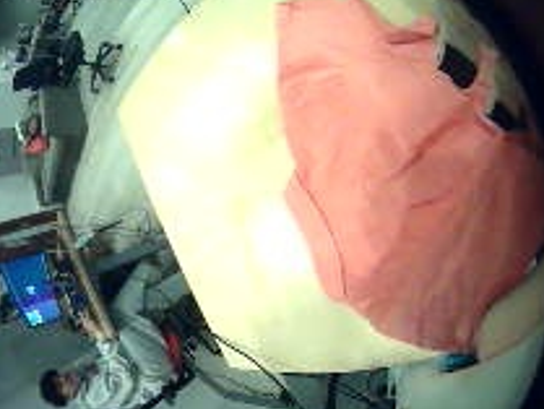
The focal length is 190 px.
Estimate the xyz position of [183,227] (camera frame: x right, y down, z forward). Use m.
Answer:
(-0.182, 0.045, 0.375)

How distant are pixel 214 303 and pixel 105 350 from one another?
2.896 feet

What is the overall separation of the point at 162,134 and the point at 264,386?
1850 mm

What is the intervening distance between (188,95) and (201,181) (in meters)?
0.171

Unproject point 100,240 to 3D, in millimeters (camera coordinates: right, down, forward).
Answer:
(-2263, 404, 1902)

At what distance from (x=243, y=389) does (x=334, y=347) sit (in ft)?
5.856

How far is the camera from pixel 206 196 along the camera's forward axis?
0.345 m

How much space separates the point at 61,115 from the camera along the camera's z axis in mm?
1477

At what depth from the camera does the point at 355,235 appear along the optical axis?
0.812 feet

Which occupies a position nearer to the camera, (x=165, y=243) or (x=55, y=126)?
(x=165, y=243)

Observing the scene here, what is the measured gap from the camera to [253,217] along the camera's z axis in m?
0.318

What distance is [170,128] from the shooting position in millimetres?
355

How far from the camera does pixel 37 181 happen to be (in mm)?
2009

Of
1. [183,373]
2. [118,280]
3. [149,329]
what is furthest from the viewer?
[118,280]

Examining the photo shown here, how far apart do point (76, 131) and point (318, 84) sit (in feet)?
9.678

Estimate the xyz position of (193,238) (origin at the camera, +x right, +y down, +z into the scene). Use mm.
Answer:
(-156, 66, 368)

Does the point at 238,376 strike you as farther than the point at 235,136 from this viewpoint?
Yes

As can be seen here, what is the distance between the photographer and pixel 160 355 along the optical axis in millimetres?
723

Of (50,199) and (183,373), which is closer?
(183,373)

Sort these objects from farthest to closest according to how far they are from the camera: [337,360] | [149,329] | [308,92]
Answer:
[149,329]
[337,360]
[308,92]

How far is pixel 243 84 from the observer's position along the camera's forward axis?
0.969 ft

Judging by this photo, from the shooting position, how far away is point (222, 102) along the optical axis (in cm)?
31.1

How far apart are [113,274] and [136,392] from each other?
3.282ft
